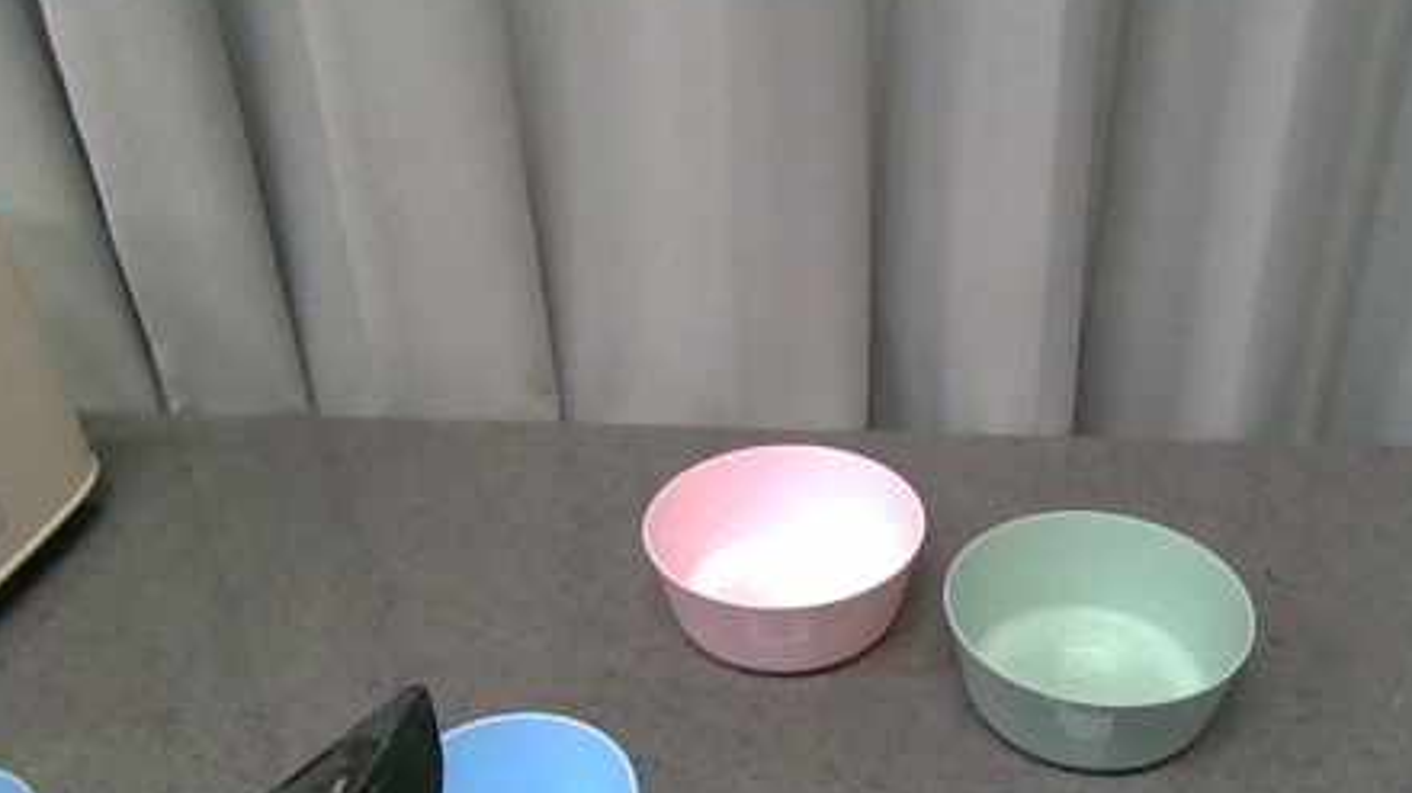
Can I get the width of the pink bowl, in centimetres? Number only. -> 11.3
